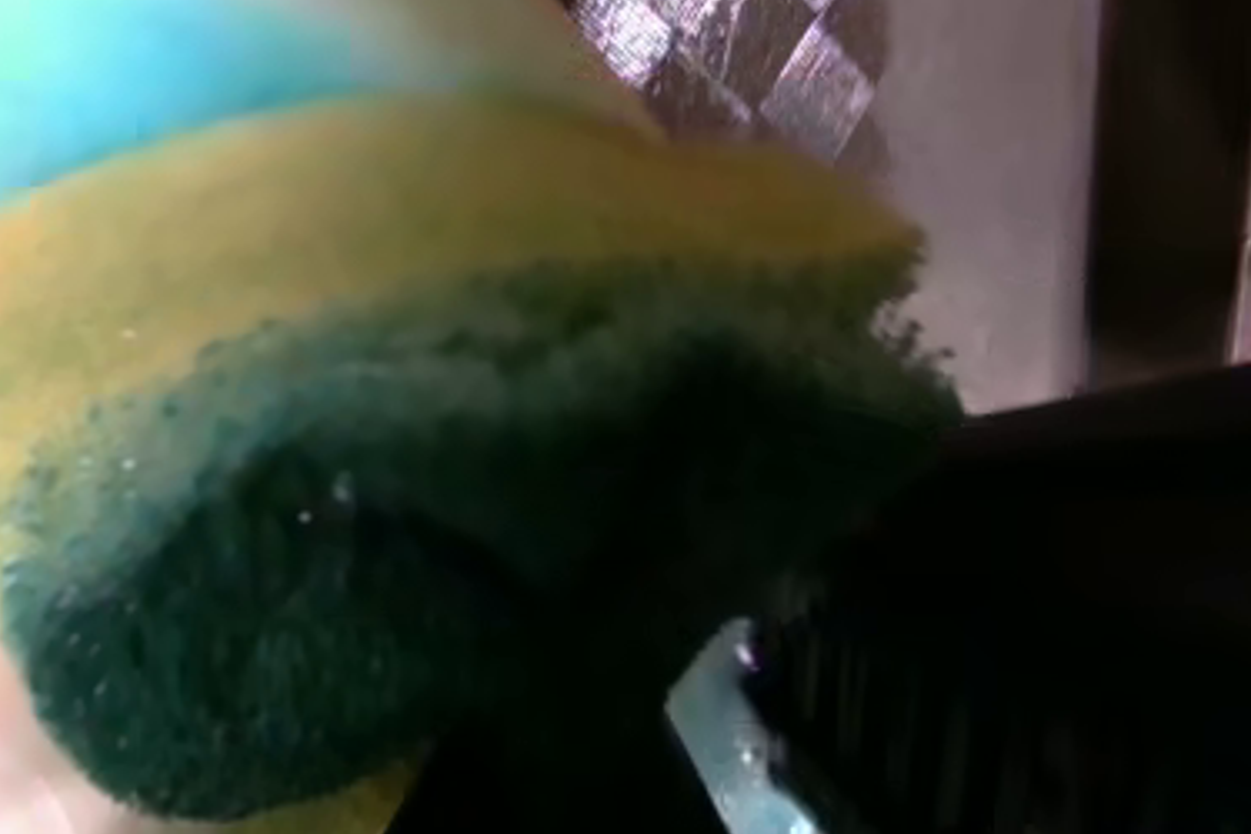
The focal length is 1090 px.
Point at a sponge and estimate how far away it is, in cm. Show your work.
Location: (405, 365)
Edges: (341, 105), (529, 654)
Apparent size = sqrt((529 - 341)^2 + (654 - 105)^2) = 580 px
True size ≈ 4.6 cm
Distance from the camera = focal length * true size / apparent size = 1090 * 4.6 / 580 = 8.6 cm
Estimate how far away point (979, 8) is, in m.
0.124
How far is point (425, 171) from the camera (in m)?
0.086
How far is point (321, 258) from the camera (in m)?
0.084
